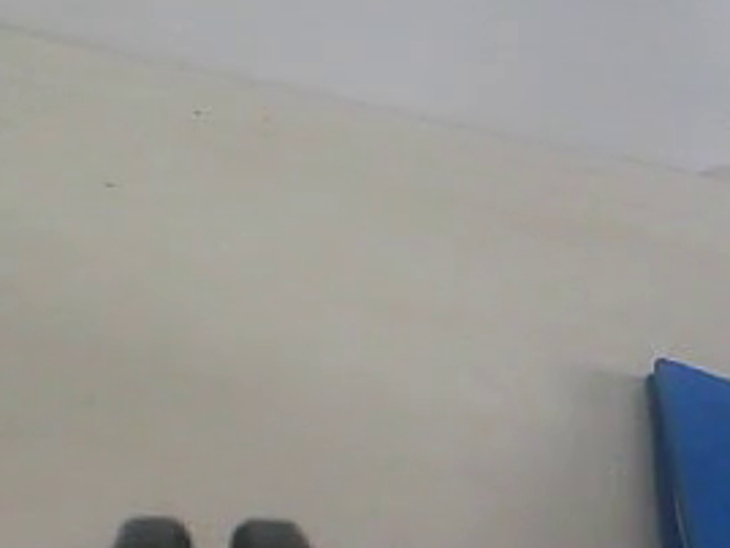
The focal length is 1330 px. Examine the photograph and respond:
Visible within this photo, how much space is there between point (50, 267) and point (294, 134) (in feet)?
0.595

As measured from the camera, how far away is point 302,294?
514 mm

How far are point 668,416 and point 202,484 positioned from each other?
181 mm

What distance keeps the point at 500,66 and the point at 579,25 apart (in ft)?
0.133

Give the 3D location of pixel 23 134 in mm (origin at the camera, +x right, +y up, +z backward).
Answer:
(-143, 59, -548)

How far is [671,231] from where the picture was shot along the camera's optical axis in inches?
25.92

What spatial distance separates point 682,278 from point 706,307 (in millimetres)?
24

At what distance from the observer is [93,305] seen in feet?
1.529

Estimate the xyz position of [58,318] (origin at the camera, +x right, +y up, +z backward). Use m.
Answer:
(-0.106, -0.015, -0.452)

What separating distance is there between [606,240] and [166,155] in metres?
0.208

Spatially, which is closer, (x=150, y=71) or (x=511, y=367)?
(x=511, y=367)

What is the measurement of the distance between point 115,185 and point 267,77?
135 mm

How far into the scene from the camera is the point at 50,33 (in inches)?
24.31

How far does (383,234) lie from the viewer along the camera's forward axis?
574 mm

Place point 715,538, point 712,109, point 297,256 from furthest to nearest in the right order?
1. point 712,109
2. point 297,256
3. point 715,538

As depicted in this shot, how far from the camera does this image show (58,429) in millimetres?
406

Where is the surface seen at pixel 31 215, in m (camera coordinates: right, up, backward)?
(-0.127, 0.022, -0.501)

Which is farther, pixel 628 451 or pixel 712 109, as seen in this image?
pixel 712 109

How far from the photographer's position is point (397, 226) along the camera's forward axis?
1.910 feet

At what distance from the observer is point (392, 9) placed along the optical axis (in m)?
0.635

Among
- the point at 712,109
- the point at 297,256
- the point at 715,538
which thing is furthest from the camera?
the point at 712,109

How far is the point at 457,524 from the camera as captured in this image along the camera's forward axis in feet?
1.408

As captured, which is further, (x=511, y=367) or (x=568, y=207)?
(x=568, y=207)
